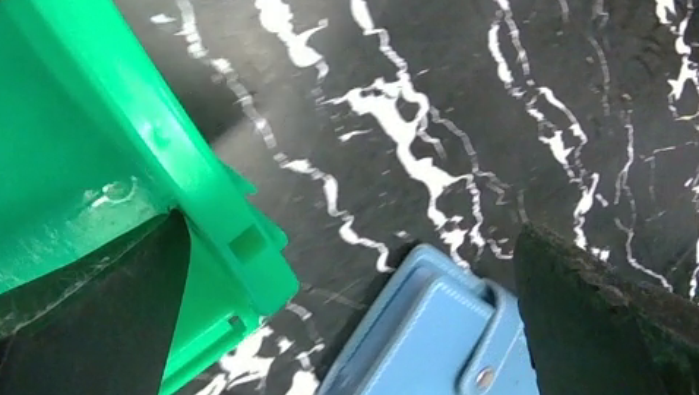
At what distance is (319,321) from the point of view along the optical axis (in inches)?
9.67

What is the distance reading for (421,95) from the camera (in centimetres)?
23.4

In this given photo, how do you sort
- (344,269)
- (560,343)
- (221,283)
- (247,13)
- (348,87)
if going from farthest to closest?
1. (344,269)
2. (348,87)
3. (247,13)
4. (221,283)
5. (560,343)

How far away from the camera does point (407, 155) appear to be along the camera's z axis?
24.0 centimetres

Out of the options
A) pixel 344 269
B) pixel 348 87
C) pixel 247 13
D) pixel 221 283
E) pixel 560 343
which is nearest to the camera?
pixel 560 343

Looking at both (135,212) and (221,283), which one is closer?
(221,283)

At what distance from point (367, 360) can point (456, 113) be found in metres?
0.101

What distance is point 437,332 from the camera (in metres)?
0.250

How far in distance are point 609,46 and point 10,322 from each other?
0.267 metres

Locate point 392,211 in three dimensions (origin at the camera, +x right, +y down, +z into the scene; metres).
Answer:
(0.017, 0.005, 0.246)

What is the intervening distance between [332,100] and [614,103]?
0.502 feet

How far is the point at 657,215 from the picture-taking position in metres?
0.344

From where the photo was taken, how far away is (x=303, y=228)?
22.7 cm

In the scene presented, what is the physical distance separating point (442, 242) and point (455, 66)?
0.073m

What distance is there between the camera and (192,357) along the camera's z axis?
170 millimetres

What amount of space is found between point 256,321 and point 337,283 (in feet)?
0.251

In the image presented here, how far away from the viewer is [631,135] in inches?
12.12

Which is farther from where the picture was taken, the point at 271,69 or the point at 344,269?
the point at 344,269

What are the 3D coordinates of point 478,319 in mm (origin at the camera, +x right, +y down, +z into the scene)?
(52, 49, 259)

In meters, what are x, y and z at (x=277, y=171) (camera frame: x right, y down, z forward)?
(-0.024, -0.009, 0.214)

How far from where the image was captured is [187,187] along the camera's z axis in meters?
0.126

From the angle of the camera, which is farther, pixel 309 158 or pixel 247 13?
pixel 309 158

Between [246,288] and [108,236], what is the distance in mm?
68
